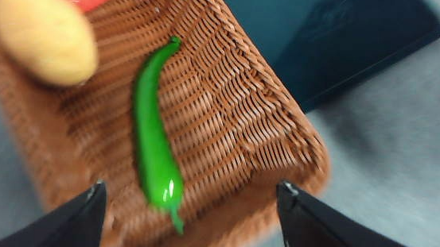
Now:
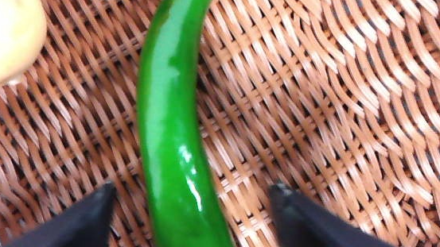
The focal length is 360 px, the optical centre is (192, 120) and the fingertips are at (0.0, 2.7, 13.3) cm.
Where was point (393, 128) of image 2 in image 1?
[238, 120]
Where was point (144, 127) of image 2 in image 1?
[137, 114]
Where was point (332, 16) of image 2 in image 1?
[212, 73]
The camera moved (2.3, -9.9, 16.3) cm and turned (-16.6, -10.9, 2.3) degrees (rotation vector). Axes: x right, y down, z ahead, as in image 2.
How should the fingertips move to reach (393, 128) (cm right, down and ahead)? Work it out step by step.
Match in image 1: (238, 120)
Lens distortion: small
Corrected for the turn = (238, 120) rotated by (16.6, 10.9, -2.3) degrees = (312, 6)
Disparity in y = 6 - 128 = -122 px
Pixels from centre = 6 - 120 = -114 px
Depth = (focal length * move down - pixels from centre * move ahead) / disparity = (360 * (-9.9) - (-114) * 16.3) / (-122) = (-3564 - (-1858.2)) / (-122) = -1705.8 / (-122) = 14.0 cm
Right of the camera = (x - centre x) * depth / focal length = (393 - 192) * 14.0 / 360 = 7.8 cm
Down from the camera = (y - centre y) * depth / focal length = (128 - 120) * 14.0 / 360 = 0.3 cm
Offset = (right, down, depth) - fingertips = (7.8, 0.3, 14.0) - (0.0, 2.7, 13.3) = (7.8, -2.4, 0.7) cm
Between the fingers? no
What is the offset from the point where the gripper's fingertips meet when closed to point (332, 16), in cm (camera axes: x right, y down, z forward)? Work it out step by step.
Match in image 1: (212, 73)
Lens distortion: small
Corrected for the turn = (212, 73) rotated by (16.6, 10.9, -2.3) degrees = (283, -47)
Disparity in y = -47 - 16 = -63 px
Pixels from centre = -47 - 120 = -167 px
Depth = (focal length * move down - pixels from centre * move ahead) / disparity = (360 * (-9.9) - (-167) * 16.3) / (-63) = (-3564 - (-2722.1)) / (-63) = -841.9 / (-63) = 13.4 cm
Right of the camera = (x - centre x) * depth / focal length = (332 - 192) * 13.4 / 360 = 5.2 cm
Down from the camera = (y - centre y) * depth / focal length = (16 - 120) * 13.4 / 360 = -3.9 cm
Offset = (right, down, depth) - fingertips = (5.2, -3.9, 13.4) - (0.0, 2.7, 13.3) = (5.2, -6.6, 0.1) cm
Between the fingers? no
